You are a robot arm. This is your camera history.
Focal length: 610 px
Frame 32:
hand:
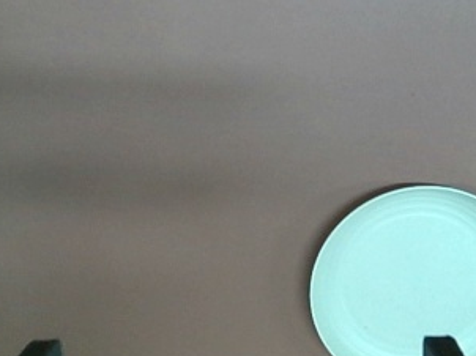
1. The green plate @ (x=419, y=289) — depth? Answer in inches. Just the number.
24.6
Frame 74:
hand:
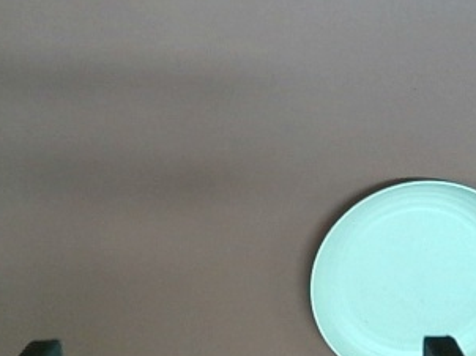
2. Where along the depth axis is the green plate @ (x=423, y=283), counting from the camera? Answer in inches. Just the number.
24.5
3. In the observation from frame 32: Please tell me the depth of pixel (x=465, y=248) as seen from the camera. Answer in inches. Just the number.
24.0
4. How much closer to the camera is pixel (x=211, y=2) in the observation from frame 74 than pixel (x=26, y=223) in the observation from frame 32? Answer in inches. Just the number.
3.4
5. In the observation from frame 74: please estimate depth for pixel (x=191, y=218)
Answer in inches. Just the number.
24.8
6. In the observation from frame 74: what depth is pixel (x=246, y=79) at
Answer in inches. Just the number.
22.9
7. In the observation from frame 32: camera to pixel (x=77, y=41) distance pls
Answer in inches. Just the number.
23.1
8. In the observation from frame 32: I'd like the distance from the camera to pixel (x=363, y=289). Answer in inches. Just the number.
24.7
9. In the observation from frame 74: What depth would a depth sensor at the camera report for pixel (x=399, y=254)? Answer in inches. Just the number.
24.2
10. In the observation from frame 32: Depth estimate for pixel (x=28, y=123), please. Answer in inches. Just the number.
24.3
